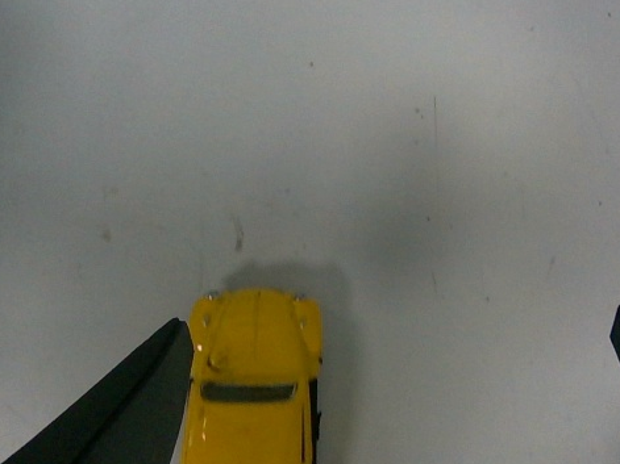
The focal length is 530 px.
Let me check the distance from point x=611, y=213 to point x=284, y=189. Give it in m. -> Estimated: 0.146 m.
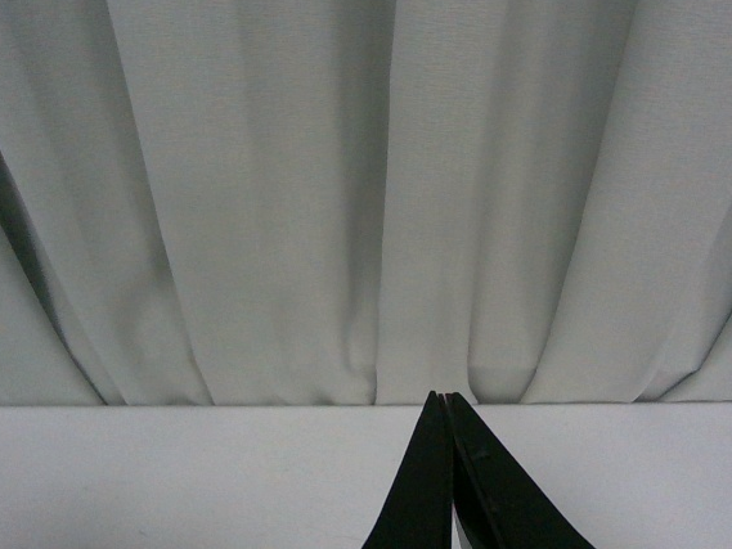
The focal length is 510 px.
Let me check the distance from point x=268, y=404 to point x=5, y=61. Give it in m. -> Estimated: 0.309 m.
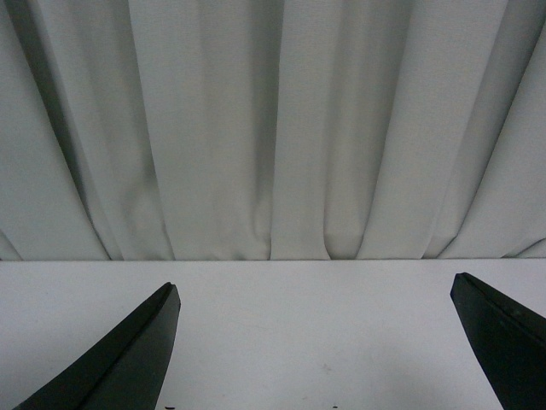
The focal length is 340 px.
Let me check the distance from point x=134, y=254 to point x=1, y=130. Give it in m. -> Estimated: 0.228 m.
